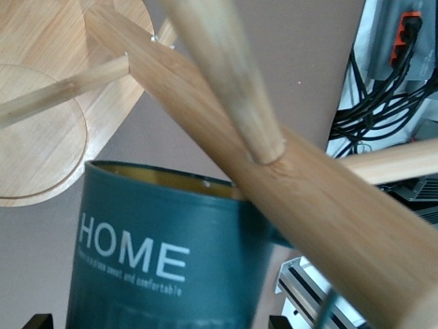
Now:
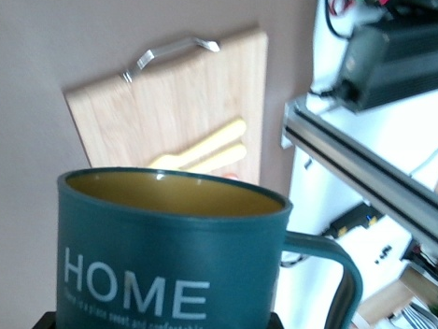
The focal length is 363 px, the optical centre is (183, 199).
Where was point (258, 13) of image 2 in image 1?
hidden
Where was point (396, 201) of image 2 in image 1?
out of view
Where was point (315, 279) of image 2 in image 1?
out of view
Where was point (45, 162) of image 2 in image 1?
hidden
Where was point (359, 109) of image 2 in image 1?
hidden
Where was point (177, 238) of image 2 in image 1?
moved
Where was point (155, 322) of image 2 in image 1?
moved
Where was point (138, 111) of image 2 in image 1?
hidden
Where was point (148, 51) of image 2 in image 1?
hidden
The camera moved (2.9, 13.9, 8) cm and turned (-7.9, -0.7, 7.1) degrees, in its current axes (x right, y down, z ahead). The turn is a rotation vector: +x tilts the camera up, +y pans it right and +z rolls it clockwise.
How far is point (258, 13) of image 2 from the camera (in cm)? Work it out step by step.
Match in image 1: hidden, so can't triangulate
Depth ≈ 41.4 cm
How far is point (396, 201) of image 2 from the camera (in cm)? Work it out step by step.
Match in image 1: out of view, so can't triangulate
Depth ≈ 41.4 cm
